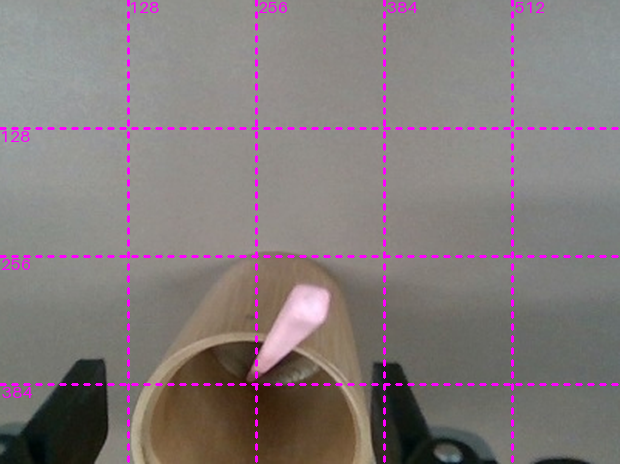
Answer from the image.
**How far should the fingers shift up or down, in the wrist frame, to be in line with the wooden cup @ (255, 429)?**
7.4 centimeters down.

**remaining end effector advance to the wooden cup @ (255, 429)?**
10.7 centimeters.

